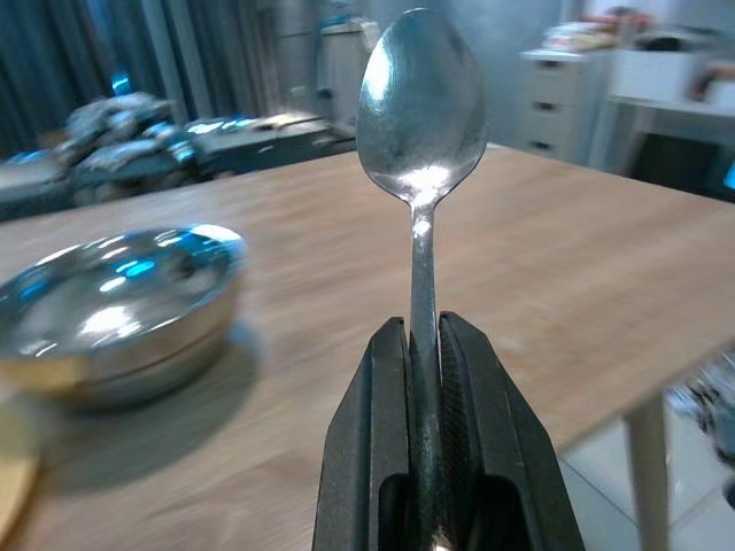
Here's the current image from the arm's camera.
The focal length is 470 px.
what is distance of point (121, 365) to the camera
Give it in millimetres. Answer: roughly 256 millimeters
Please tell me the depth of point (526, 448) as seen from the camera. Give it in millimetres. Answer: roughly 70 millimeters
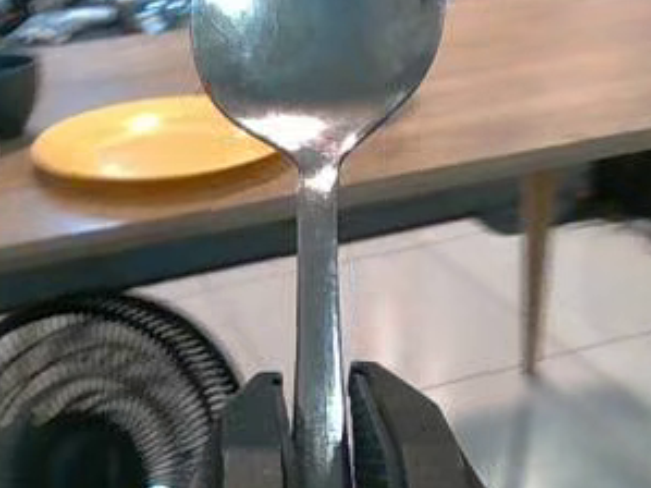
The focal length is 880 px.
what is distance of point (258, 181) to the camera
Give it in millimetres. Answer: roughly 589 millimeters
Please tell me the depth of point (384, 192) as seen from the camera. Give it in millimetres. Answer: roughly 596 millimeters
